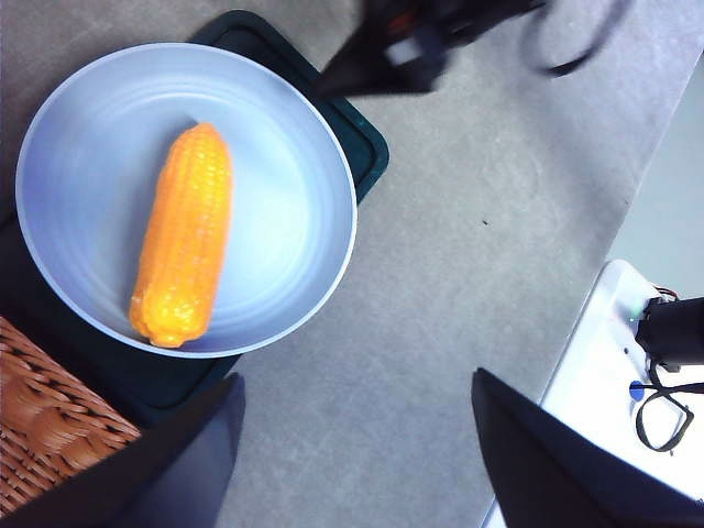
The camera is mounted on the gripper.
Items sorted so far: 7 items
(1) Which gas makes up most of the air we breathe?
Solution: Nitrogen
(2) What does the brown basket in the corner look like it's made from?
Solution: Woven wicker
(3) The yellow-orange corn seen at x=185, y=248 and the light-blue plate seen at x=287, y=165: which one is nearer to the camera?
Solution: yellow-orange corn
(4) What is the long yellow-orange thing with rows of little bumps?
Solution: An ear of corn
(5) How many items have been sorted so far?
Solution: So far, 7 items have been sorted.
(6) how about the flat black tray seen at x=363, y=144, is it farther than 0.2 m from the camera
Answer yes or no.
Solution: yes
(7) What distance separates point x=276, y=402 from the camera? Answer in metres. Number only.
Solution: 0.340
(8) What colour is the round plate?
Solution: Light blue
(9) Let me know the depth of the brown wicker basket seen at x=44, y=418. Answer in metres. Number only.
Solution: 0.255
